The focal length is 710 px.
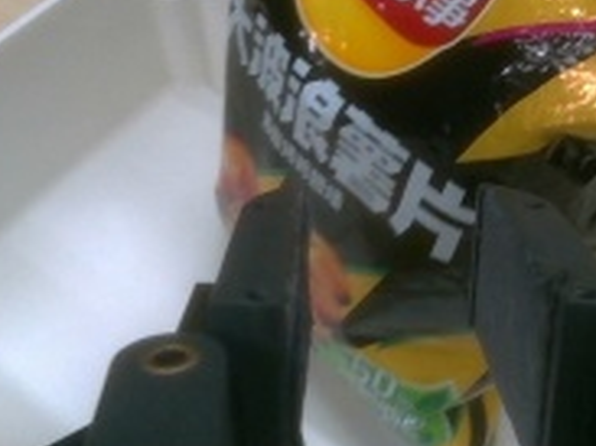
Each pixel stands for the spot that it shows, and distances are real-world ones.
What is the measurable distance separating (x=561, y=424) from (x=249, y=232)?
1.75 inches

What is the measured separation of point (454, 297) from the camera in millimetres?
179

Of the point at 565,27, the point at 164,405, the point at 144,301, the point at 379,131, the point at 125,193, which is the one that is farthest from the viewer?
the point at 125,193

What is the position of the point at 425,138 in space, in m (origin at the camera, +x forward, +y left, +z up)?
(0.159, -0.029, 0.019)

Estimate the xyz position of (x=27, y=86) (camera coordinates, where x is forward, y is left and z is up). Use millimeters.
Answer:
(289, 109, 56)

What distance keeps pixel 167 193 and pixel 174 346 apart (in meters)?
0.257

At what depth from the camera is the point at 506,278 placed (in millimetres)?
91

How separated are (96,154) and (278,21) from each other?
0.564 ft

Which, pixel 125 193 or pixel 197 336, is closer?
pixel 197 336

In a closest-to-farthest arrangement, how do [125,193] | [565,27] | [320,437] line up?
[565,27] → [320,437] → [125,193]

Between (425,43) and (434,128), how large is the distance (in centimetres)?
2.0

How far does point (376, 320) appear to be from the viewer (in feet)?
0.652

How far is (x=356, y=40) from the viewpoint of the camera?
0.569 feet

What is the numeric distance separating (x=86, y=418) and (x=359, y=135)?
166 millimetres

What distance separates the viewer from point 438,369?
0.661 feet

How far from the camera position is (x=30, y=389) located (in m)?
0.279

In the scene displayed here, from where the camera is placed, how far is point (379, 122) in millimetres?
168

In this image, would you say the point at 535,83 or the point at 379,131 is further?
the point at 379,131

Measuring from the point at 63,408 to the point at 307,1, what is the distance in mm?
182

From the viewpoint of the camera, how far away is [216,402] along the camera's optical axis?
64 mm

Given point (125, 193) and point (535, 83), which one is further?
point (125, 193)

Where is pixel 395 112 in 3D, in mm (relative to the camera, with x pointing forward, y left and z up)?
(165, -23, 26)

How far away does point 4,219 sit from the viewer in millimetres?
314
